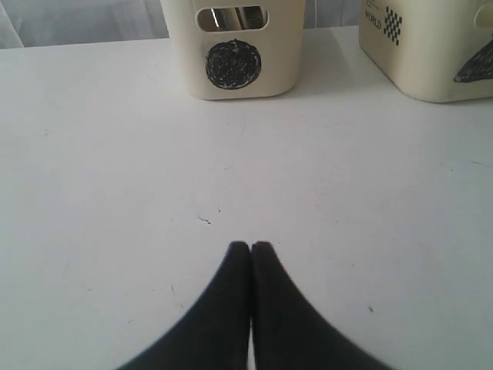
> How much left-right adjustment before the fingers are lined up with the circle bin at column 236, row 49 (inches)?
left 0.5 inches
> Along the approach axis only, how far from the fingertips to the circle bin at column 236, row 49?
Options: 7.8 inches | 14.1 inches
14.1 inches
> Robot, how far up or down in your own frame do you need to shift to line up with the circle bin at column 236, row 49?
Options: down 1.8 inches | up 1.8 inches
up 1.8 inches
